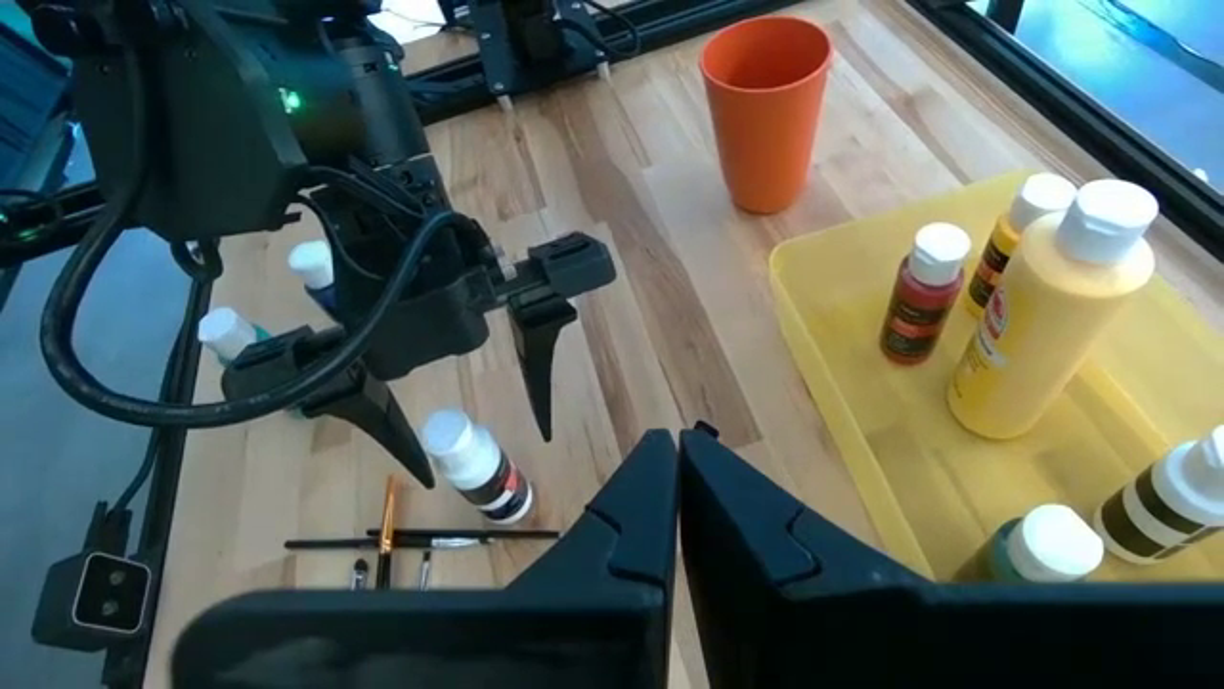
Q1. how wide the white cap at <1115, 209> is, in inches?
A1. The real-world width of the white cap at <1115, 209> is close to 1.1 inches.

Q2. Let me check the distance from the small dark-and-white striped bottle at <1161, 513> to the yellow tray at <949, 481>. I need it in inches.
A2. The real-world distance between the small dark-and-white striped bottle at <1161, 513> and the yellow tray at <949, 481> is approximately 3.8 inches.

